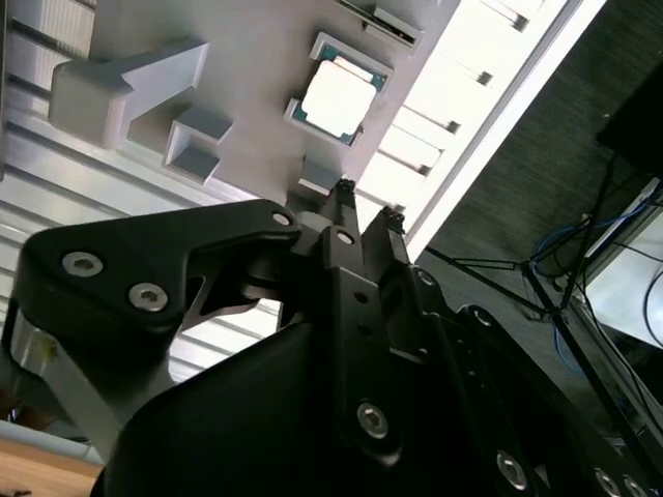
I want to know how far the surface at 257,134 is from the surface at 616,56. Reply in plain English. Answer: Straight-line distance, the surface at 257,134 to the surface at 616,56: 44.3 in.
how far away is the surface at 489,62 from the surface at 657,331
Answer in a sentence. Answer: The surface at 657,331 and the surface at 489,62 sit about 58.0 in from each other.
distance camera the surface at 616,56
Answer in a sentence. Answer: The image puts the surface at 616,56 at a depth of 40.3 in.
Please determine whether the surface at 657,331 is closer to the camera than the surface at 489,62. Answer yes or no. Answer: No
What is the direct line distance between the surface at 200,439 and the surface at 26,70? Answer in a sentence. Answer: The distance separating the surface at 200,439 and the surface at 26,70 is roughly 14.3 in.
How far back from the lens is the surface at 257,134? Answer in a sentence. Answer: In camera coordinates, the surface at 257,134 has a depth of 12.5 in.
